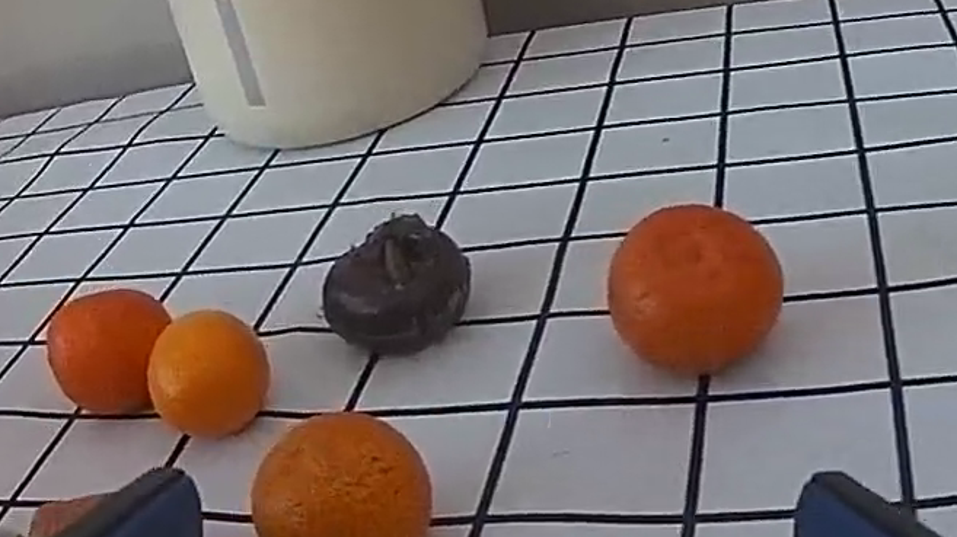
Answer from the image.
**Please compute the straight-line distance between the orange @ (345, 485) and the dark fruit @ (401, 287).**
0.090 meters

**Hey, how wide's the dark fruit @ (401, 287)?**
0.041 meters

